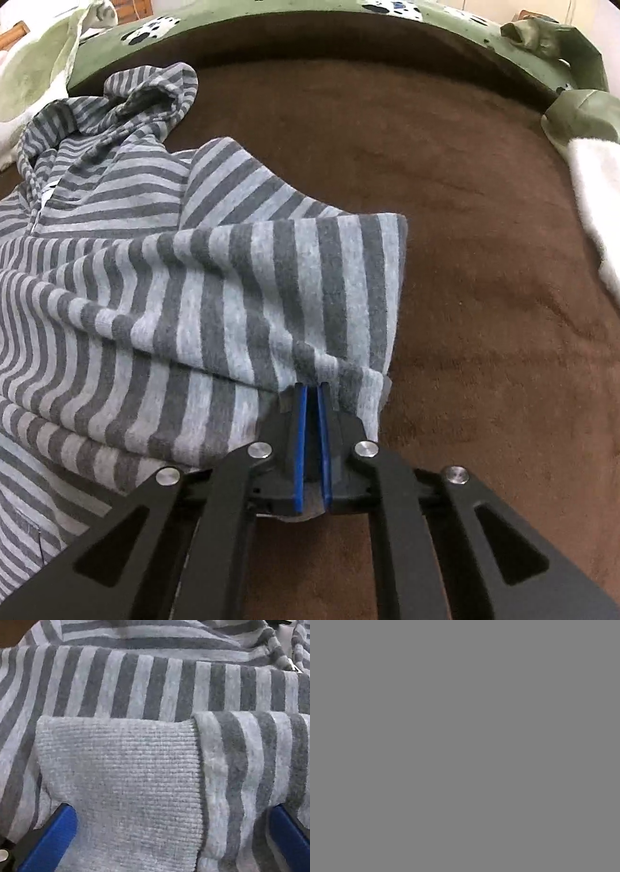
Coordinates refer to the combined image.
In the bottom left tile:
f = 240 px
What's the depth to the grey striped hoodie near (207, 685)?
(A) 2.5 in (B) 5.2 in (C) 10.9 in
B
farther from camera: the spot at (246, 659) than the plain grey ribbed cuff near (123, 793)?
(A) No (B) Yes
B
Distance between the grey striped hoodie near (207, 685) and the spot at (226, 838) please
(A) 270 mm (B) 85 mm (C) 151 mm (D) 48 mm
B
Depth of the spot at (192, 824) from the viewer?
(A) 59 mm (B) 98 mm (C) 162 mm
B
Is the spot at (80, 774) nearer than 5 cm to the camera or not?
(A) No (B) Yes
A
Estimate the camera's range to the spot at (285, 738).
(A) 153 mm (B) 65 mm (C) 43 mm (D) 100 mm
D
